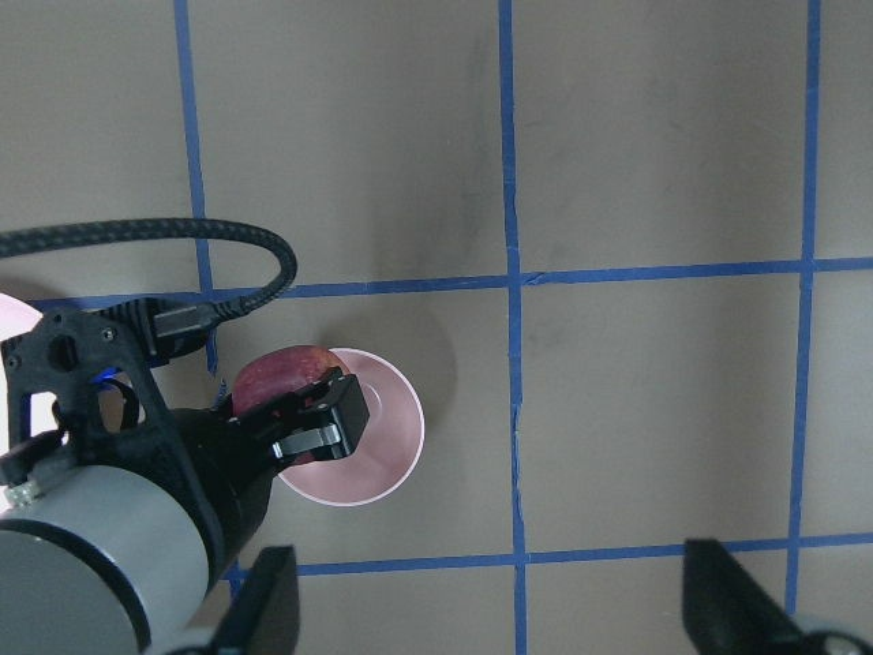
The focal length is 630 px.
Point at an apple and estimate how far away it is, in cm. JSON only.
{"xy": [287, 369], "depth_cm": 33.3}
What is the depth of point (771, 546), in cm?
54.2
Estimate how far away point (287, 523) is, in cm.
53.2
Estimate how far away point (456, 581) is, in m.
0.542
